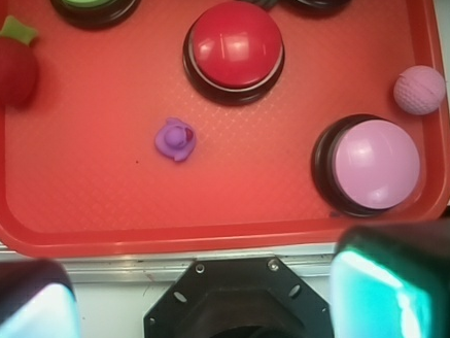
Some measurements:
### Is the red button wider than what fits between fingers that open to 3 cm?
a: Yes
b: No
a

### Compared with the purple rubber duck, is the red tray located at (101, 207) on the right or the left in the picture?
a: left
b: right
a

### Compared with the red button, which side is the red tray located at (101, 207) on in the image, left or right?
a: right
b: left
b

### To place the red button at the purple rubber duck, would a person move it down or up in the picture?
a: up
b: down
b

